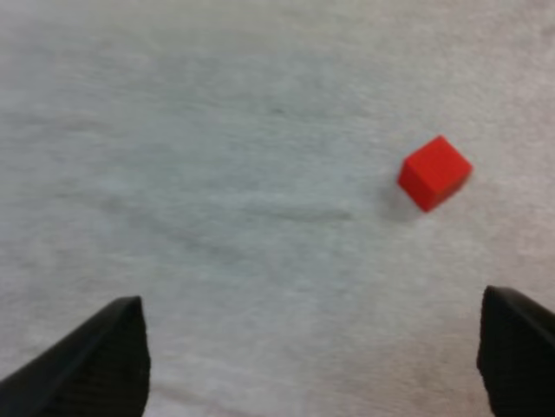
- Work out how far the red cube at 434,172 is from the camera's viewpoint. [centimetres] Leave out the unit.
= 42.4
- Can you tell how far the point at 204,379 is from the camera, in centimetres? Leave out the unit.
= 39.9
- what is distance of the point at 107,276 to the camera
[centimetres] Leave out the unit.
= 43.6
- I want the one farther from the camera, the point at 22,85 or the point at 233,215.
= point at 22,85
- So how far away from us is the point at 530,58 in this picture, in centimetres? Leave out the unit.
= 51.6
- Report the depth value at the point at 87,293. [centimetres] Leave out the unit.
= 43.1
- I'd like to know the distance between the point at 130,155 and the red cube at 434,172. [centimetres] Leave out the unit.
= 27.0
